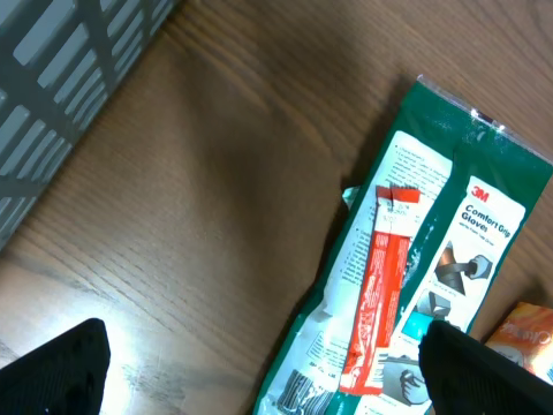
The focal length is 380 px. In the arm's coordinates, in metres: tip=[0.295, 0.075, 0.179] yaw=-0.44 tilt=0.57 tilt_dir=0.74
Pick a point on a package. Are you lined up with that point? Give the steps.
Package: pixel (452, 156)
Where the gripper would land: (199, 269)
Error right in the picture ≈ 0.179 m
Error up in the picture ≈ 0.085 m
Picture right, in the arm's axes = (cos(yaw), sin(yaw)) = (cos(-0.44), sin(-0.44)) = (0.905, -0.426)
Picture up, in the arm's axes = (-sin(yaw), cos(yaw)) = (0.426, 0.905)
Move = error right · picture right + error up · picture up = 0.179 · (0.905, -0.426) + 0.085 · (0.426, 0.905) = (0.198, 0.001) m
New position = tip + move = (0.295, 0.075) + (0.198, 0.001) = (0.493, 0.076) m
Distance to move = √(0.198² + 0.001²) = 0.198 m
Lined up (within 0.02 m)? 0.198 ≥ 0.02, so no
